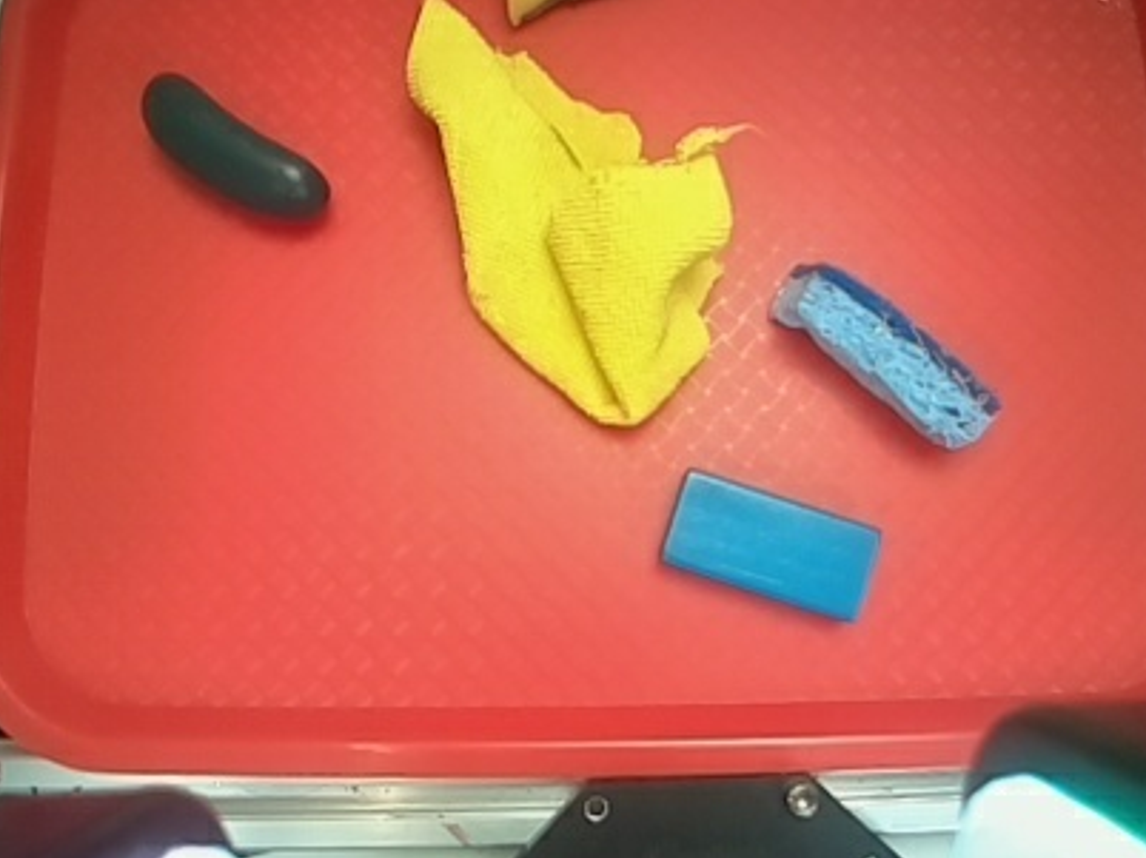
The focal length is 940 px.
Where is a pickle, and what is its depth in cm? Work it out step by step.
Position in the image: (232, 149)
Edges: (209, 188), (250, 130)
Span in pixels = sqrt((250 - 209)^2 + (188 - 130)^2) = 71 px
Physical span ≈ 2.2 cm
Depth = focal length * physical span / span in pixels = 940 * 2.2 / 71 = 29.1 cm
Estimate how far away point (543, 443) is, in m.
0.28
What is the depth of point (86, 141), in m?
0.30
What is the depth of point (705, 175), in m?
0.25
